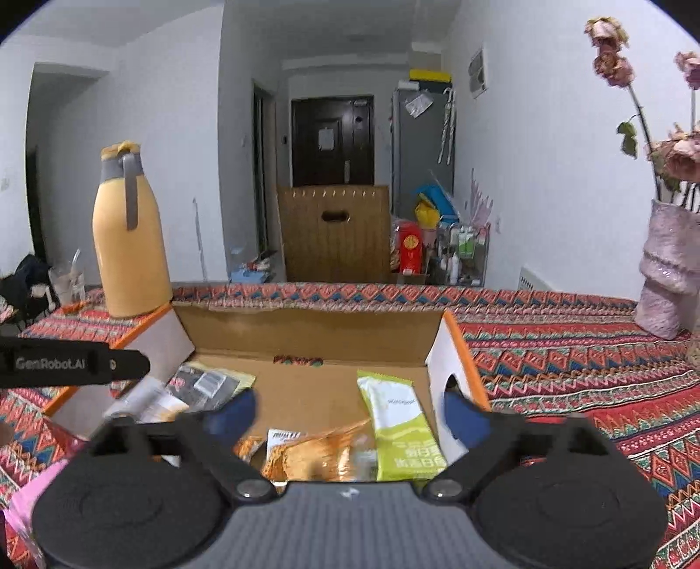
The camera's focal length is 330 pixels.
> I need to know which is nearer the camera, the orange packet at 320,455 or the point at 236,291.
orange packet at 320,455
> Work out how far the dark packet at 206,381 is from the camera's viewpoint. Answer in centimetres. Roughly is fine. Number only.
30
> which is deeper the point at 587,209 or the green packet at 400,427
point at 587,209
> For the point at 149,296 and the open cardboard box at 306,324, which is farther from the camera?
point at 149,296
